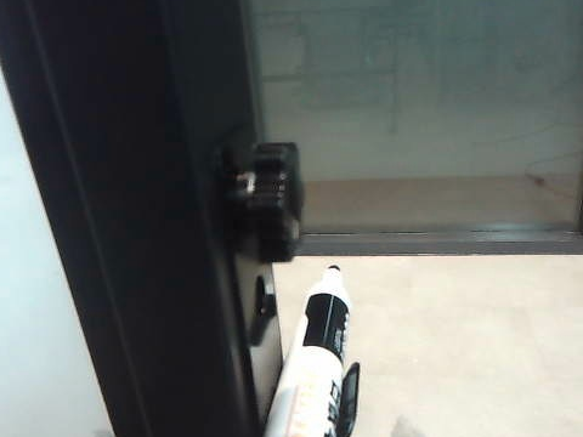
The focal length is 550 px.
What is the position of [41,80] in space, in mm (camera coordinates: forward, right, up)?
(84, -37, 20)

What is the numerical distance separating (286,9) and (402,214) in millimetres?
750

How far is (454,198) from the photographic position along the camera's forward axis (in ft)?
5.993

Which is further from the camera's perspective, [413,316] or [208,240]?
[413,316]

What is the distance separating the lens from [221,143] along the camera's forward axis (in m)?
0.094

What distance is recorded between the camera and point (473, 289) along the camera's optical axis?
167.3 centimetres

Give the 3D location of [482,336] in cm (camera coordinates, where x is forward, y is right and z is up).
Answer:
(146.7, 51.6, -31.9)

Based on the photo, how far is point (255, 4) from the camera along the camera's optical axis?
5.346 ft

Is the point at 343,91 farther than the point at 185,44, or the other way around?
the point at 343,91

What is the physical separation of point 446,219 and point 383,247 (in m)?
0.232

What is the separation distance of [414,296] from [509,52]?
2.524 feet

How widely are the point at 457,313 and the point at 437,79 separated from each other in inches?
27.58

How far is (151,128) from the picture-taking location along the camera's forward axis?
0.082m

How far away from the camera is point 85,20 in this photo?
76 mm

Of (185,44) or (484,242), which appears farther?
(484,242)

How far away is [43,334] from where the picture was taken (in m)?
0.456

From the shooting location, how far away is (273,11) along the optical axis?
1.633 meters

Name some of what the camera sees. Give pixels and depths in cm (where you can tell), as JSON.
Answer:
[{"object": "black knob bracket", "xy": [266, 197], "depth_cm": 9.6}, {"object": "pen", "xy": [307, 423], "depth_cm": 10.9}, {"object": "small black holder", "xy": [346, 407]}]
